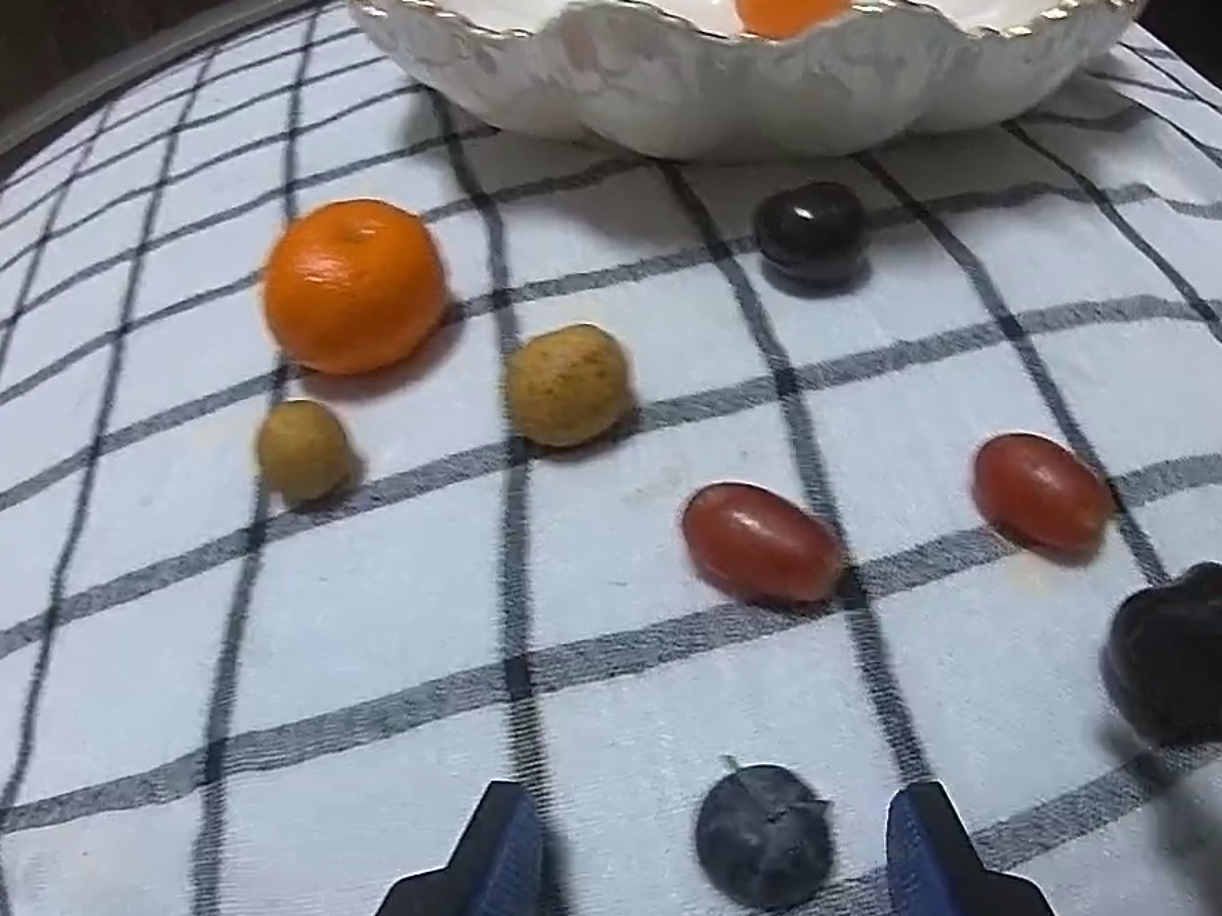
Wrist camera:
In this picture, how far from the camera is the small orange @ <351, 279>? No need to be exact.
171 millimeters.
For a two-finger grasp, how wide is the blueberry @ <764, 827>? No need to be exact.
20 millimeters.
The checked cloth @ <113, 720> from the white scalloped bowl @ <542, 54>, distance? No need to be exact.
181 millimeters.
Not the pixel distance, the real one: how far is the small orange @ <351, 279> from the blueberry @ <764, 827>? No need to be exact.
147 millimeters.
